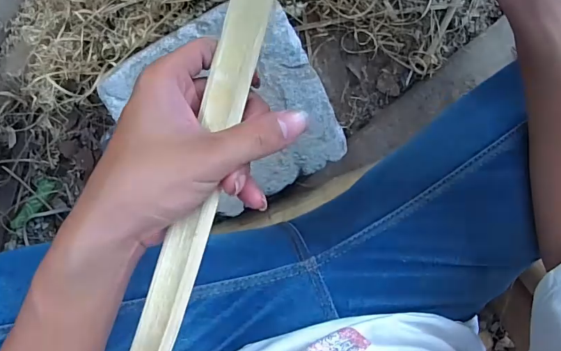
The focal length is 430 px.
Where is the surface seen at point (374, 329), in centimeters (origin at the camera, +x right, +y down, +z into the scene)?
(7.4, 10.8, 29.8)

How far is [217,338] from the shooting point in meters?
0.323

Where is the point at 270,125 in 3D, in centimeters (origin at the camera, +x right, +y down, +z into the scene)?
(-0.5, -2.6, 21.8)

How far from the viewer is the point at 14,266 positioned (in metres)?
0.264

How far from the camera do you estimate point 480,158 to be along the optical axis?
0.316 meters

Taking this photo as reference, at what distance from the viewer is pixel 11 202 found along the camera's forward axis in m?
0.475

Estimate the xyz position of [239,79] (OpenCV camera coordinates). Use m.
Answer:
(-0.021, -0.054, 0.235)

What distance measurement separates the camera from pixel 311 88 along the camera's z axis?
42.6 centimetres

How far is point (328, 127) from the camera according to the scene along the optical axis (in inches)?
17.52

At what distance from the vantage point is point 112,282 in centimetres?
21.7

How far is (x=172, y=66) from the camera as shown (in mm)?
225

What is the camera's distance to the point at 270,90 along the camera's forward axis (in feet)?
1.362
